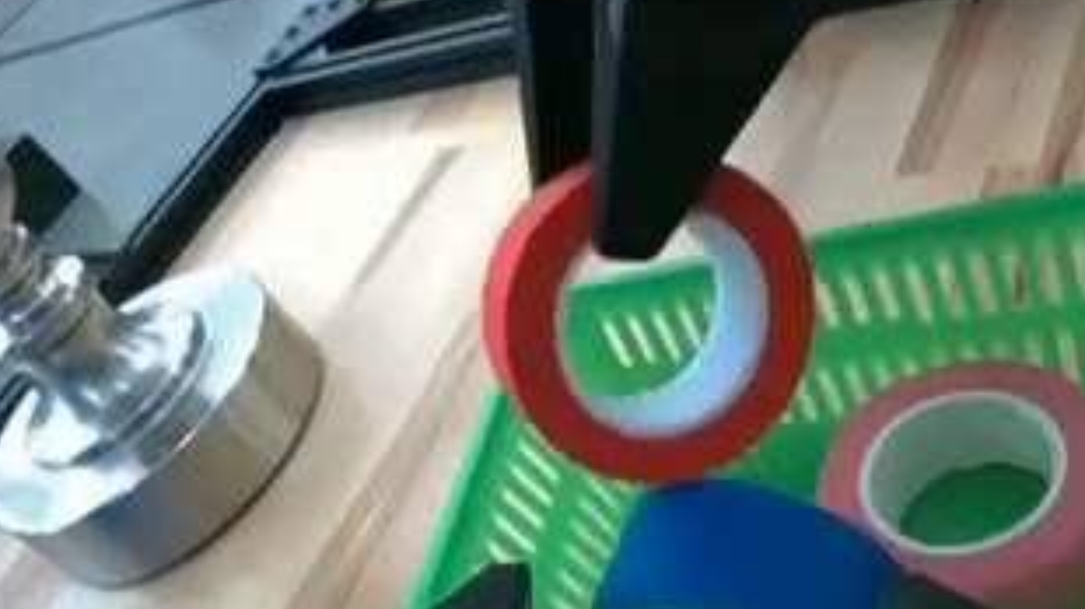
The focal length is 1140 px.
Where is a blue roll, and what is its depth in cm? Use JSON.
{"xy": [743, 586], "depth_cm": 20.1}
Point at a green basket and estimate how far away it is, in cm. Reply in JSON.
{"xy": [1037, 274], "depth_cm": 24.5}
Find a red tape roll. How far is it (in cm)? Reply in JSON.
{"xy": [967, 414], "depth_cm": 23.9}
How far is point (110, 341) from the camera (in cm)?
39.3
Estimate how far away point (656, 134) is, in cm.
18.6
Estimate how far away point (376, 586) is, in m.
0.333
